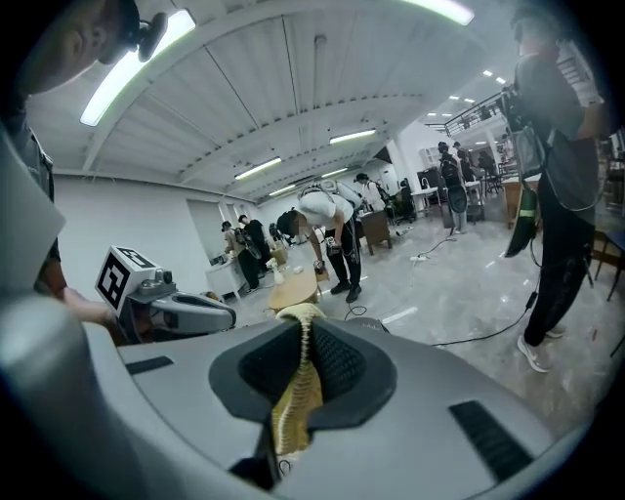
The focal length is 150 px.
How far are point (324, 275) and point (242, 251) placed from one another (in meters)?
2.079

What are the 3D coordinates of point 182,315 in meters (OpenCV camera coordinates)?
(-0.153, 0.086, 0.136)

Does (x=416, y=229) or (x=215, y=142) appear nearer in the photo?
(x=215, y=142)

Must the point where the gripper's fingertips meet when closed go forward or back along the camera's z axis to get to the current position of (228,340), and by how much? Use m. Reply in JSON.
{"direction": "back", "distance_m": 0.045}

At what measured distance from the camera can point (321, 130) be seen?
2995 millimetres

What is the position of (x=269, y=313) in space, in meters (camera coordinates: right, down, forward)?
(-0.572, 0.985, 1.957)

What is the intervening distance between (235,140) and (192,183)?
61.33 inches

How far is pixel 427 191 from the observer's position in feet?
10.432

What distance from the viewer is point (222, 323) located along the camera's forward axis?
0.524 feet

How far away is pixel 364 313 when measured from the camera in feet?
4.431

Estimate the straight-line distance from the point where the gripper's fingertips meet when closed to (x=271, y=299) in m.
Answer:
1.382

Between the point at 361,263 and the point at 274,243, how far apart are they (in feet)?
10.327

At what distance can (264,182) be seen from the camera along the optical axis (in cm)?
462.3

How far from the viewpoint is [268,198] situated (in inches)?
189.45

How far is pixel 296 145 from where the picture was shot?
3449 millimetres

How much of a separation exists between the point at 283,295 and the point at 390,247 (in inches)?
87.71

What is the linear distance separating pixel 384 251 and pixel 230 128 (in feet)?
11.459

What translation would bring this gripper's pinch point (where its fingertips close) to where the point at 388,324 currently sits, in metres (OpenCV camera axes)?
(0.690, 0.640, 0.998)

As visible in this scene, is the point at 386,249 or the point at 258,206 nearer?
the point at 386,249

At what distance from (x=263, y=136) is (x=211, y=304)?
9.890 feet

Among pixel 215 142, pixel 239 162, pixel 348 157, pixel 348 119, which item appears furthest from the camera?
pixel 348 157

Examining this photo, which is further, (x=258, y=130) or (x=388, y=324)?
(x=258, y=130)

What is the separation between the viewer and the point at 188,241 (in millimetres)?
2544

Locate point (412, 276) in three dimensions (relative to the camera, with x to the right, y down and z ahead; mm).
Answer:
(1254, 390, 1568)

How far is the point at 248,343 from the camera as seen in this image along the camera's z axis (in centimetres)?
6.3

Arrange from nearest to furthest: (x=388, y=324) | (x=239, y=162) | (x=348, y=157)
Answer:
(x=388, y=324)
(x=239, y=162)
(x=348, y=157)

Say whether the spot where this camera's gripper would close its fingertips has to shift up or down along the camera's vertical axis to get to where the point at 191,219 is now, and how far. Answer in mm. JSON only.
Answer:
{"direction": "up", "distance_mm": 622}
